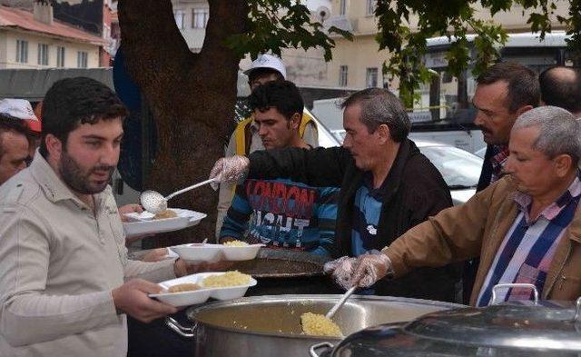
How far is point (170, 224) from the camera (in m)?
5.020
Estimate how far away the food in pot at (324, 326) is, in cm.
350.2
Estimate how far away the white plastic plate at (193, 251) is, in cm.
405.5
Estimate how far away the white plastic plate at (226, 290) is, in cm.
350.3
